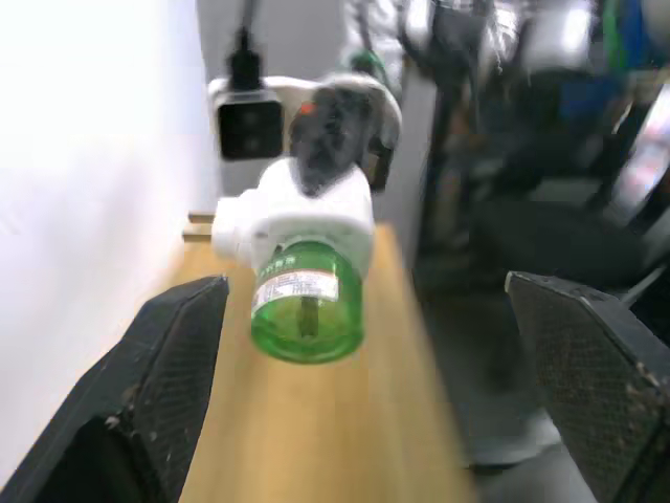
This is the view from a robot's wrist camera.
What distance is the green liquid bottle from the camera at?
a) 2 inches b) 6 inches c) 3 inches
b) 6 inches
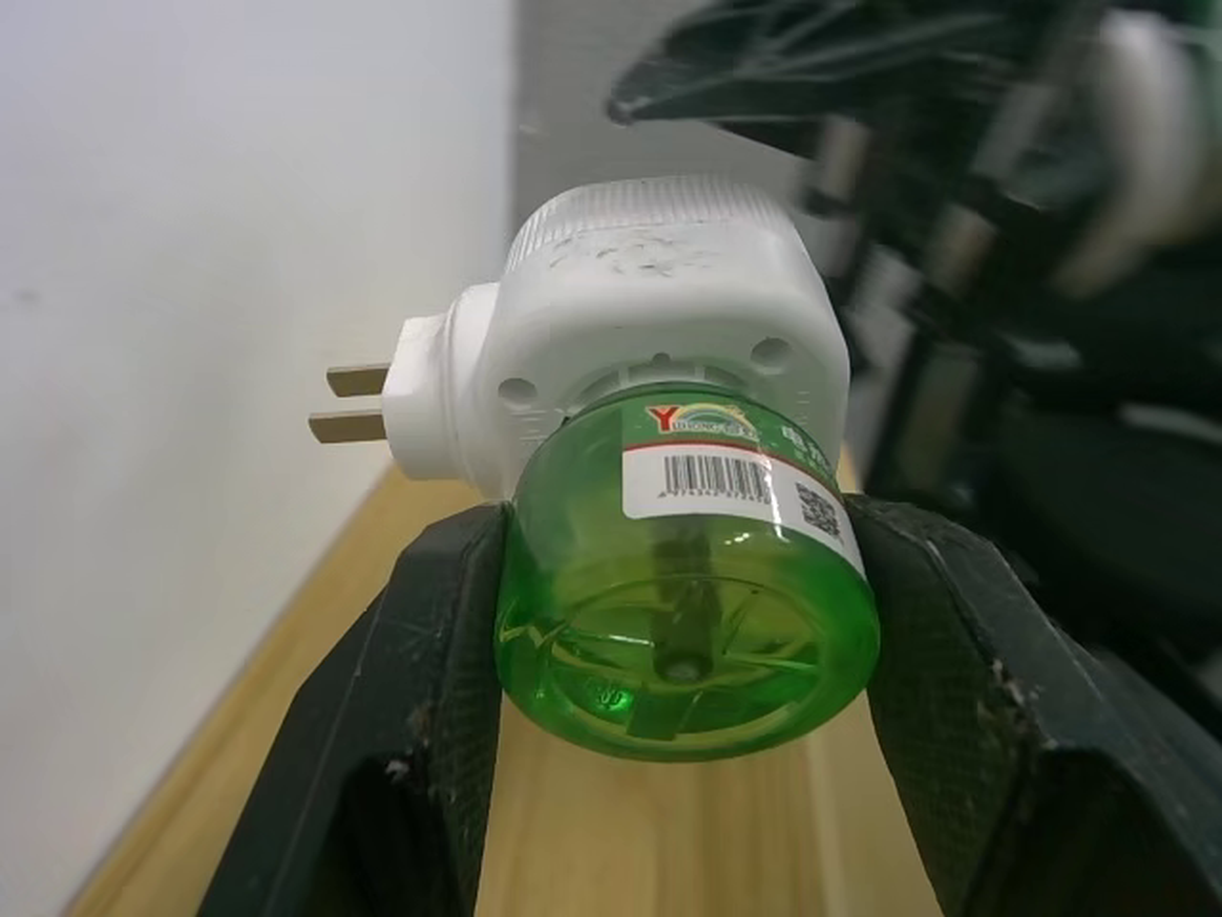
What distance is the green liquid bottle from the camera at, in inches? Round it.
3 inches
